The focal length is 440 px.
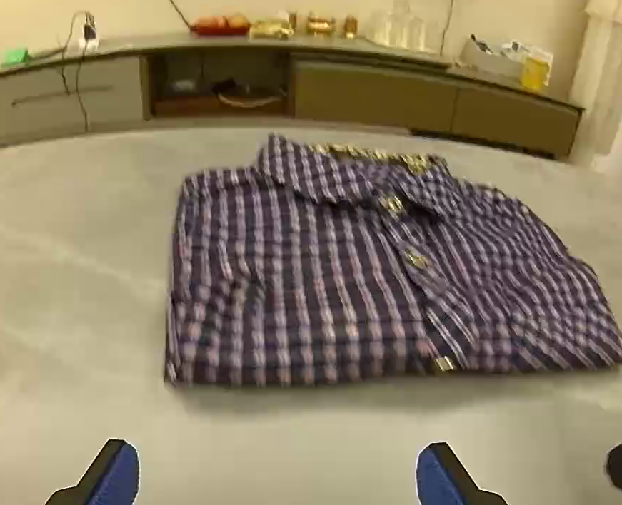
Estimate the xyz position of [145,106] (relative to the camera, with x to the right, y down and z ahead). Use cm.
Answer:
(-56.1, -53.1, 143.4)

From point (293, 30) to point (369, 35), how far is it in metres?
0.304

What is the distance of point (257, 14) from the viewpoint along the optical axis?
1561 millimetres

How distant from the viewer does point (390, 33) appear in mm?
1585

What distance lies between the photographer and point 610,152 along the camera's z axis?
155.3 centimetres

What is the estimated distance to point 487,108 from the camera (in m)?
1.528

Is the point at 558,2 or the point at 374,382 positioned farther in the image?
the point at 558,2

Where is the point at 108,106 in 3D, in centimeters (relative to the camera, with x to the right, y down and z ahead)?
(-69.1, -54.1, 140.2)

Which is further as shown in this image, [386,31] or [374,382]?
[386,31]

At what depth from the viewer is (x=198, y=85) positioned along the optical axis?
154.1cm

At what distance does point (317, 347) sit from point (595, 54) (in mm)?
1979

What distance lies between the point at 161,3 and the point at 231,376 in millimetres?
1717

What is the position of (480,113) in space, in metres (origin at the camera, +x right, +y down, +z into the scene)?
(0.632, -0.539, 1.542)

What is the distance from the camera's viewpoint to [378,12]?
159.9 centimetres

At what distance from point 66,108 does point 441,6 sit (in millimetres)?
1496

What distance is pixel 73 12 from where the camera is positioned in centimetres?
140.8

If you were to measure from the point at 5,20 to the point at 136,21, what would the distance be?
583 millimetres

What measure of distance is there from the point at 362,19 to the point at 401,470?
1776mm

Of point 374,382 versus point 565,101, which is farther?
point 565,101

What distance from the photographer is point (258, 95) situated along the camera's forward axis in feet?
5.133

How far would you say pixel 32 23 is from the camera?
138.6 cm
